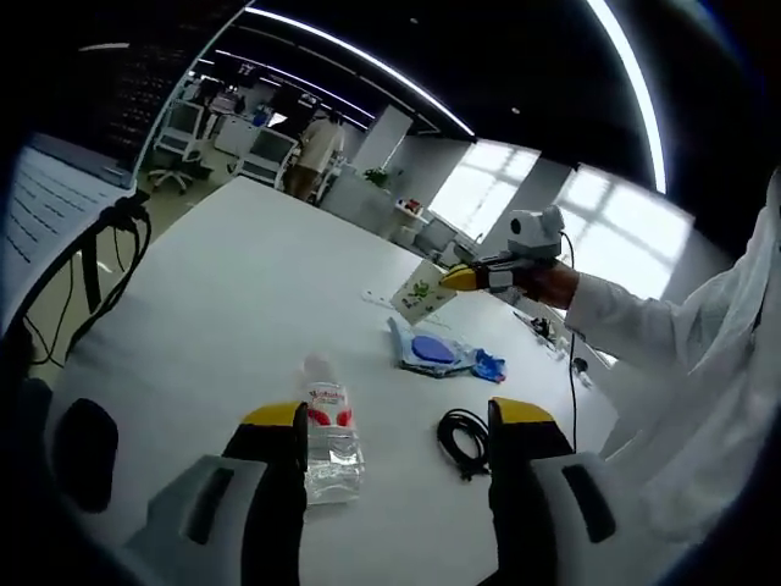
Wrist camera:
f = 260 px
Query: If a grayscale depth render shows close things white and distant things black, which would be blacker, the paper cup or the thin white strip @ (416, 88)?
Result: The thin white strip
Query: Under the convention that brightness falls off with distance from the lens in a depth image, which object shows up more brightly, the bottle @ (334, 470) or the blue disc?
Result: The bottle
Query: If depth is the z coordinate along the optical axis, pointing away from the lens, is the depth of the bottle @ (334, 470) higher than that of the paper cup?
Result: No
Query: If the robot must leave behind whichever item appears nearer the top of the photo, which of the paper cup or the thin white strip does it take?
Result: The paper cup
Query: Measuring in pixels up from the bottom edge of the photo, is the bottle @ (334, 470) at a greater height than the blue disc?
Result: No
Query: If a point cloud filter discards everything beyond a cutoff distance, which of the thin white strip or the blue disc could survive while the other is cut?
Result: The blue disc
